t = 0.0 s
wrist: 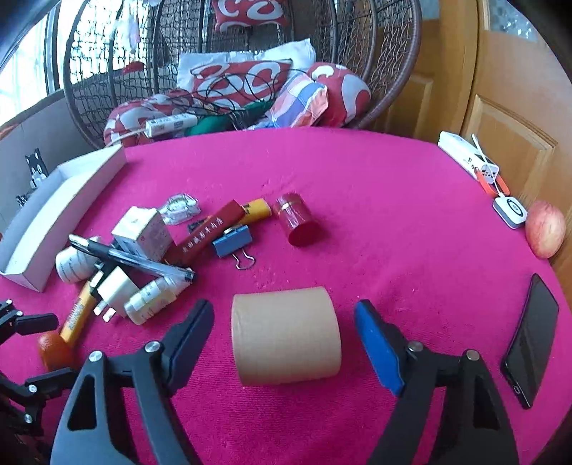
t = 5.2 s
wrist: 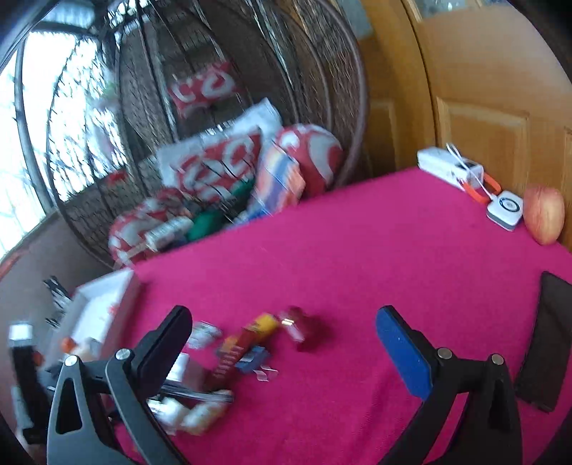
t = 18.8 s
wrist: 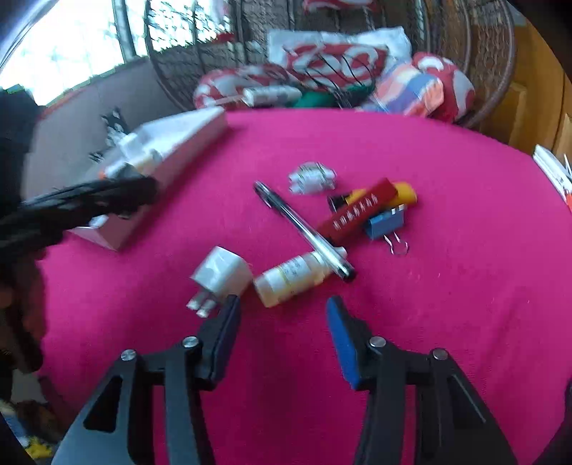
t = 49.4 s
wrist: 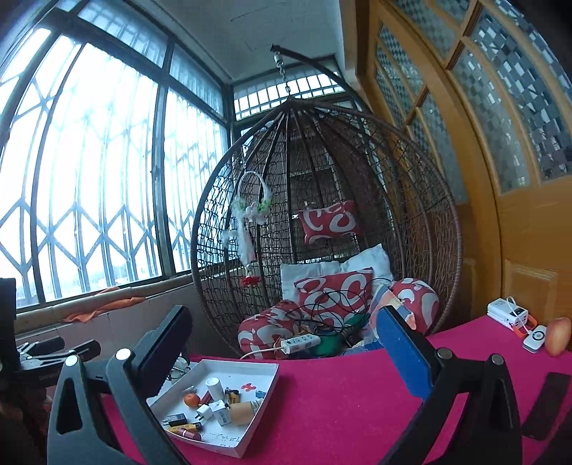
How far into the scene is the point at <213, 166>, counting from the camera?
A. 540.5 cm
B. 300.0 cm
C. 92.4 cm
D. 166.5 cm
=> D. 166.5 cm
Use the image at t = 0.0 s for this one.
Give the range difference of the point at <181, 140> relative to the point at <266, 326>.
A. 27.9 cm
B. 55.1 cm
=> A. 27.9 cm
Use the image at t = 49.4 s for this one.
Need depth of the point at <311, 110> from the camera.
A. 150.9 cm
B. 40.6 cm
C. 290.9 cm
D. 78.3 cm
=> D. 78.3 cm
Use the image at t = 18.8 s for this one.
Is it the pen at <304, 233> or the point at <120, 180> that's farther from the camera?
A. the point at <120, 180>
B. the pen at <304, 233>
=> B. the pen at <304, 233>
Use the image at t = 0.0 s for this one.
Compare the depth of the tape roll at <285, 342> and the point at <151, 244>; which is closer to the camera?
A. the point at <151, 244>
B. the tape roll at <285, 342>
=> B. the tape roll at <285, 342>
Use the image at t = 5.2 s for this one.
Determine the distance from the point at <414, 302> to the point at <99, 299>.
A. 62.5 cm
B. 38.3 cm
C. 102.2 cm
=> A. 62.5 cm
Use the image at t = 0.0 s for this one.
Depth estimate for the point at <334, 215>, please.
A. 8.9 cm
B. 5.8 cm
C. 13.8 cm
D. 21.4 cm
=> D. 21.4 cm
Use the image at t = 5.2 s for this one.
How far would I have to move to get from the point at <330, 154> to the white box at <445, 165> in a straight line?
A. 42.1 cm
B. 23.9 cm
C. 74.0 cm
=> B. 23.9 cm
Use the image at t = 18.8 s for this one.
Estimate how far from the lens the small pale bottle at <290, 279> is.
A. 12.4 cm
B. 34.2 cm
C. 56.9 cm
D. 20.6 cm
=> A. 12.4 cm
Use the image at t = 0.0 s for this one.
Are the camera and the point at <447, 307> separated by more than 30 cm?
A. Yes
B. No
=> B. No
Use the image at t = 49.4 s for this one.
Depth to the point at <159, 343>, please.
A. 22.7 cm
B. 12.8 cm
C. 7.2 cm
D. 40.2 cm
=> C. 7.2 cm
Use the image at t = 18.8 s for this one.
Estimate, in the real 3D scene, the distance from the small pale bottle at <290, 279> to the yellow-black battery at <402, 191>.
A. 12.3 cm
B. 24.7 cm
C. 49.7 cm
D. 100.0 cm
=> A. 12.3 cm
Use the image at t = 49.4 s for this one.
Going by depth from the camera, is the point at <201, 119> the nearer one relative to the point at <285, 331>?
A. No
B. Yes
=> A. No
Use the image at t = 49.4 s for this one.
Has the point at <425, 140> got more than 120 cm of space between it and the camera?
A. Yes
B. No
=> B. No
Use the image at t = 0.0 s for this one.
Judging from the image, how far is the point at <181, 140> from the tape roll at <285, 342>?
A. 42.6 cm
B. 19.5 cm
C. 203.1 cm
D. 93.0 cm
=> A. 42.6 cm
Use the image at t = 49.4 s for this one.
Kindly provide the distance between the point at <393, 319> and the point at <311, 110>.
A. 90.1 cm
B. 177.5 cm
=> A. 90.1 cm
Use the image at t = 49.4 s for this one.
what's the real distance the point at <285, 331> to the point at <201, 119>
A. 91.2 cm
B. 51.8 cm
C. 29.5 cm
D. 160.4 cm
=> D. 160.4 cm
